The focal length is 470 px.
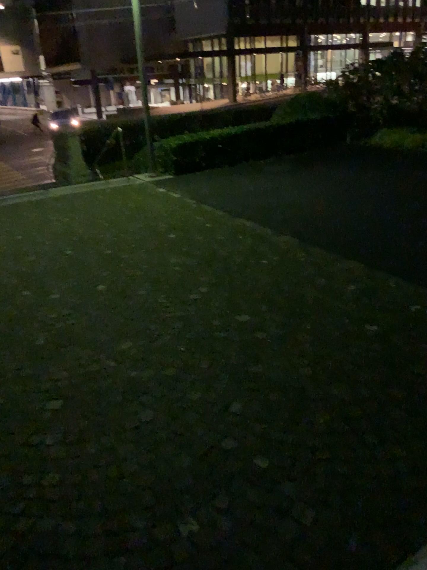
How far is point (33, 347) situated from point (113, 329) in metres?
0.60

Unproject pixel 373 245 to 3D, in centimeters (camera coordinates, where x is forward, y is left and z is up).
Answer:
(491, -167, 35)

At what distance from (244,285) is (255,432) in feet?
6.26

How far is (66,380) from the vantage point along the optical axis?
121 inches

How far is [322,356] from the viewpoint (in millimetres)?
3131

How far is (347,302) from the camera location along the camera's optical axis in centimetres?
380

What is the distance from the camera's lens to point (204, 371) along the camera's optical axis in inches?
122

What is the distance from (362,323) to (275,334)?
0.65 m

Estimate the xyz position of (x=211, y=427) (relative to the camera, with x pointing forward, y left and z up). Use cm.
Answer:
(258, 1, -81)

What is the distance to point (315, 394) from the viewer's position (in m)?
2.77

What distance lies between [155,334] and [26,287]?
5.60 feet

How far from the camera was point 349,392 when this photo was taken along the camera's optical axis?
9.07ft

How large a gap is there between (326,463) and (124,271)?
302 centimetres

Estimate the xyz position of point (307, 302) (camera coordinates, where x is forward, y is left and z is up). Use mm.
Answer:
(3861, -768, -196)

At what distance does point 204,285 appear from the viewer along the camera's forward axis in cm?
433

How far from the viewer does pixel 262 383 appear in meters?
2.92

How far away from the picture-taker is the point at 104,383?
3.04 meters
